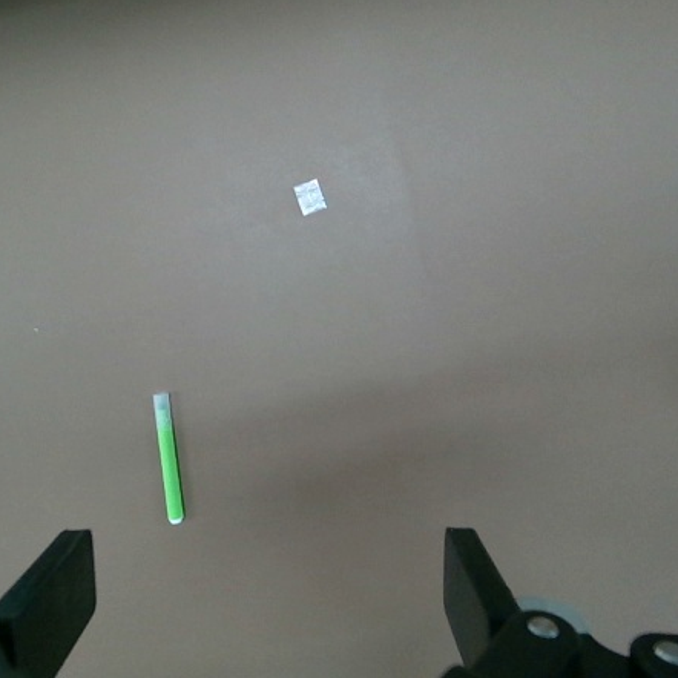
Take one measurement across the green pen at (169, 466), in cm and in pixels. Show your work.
Actual size ~ 13.3 cm
Edge pixels: (160, 392), (177, 523)
Apparent size = sqrt((177 - 160)**2 + (523 - 392)**2) = 132 px
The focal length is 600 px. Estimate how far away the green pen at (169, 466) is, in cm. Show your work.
Distance = focal length * actual size / apparent size = 600 * 13.3 / 132 = 60.5 cm
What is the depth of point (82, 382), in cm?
59.6
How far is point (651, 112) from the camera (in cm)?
55.4
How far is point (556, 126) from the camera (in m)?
0.56
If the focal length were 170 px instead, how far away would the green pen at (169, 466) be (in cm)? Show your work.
Distance = focal length * actual size / apparent size = 170 * 13.3 / 132 = 17.1 cm
